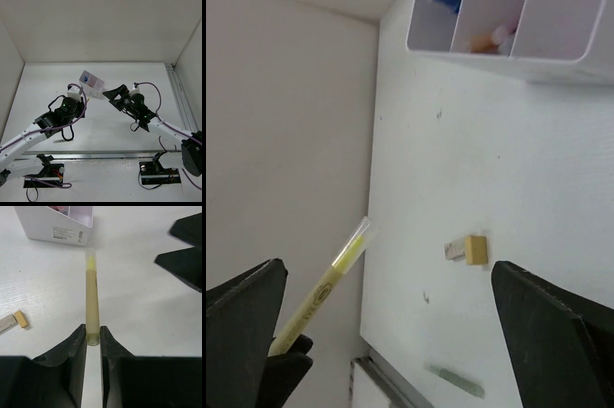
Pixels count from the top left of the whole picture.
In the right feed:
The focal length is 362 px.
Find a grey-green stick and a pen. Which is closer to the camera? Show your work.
Grey-green stick: pixel (458, 383), depth ≈ 43.0 cm
Pen: pixel (326, 283), depth ≈ 23.2 cm
Comparison: 23.2 < 43.0
Answer: pen
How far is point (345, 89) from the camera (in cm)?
78.6
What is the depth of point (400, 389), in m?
0.591
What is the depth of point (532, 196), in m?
0.353
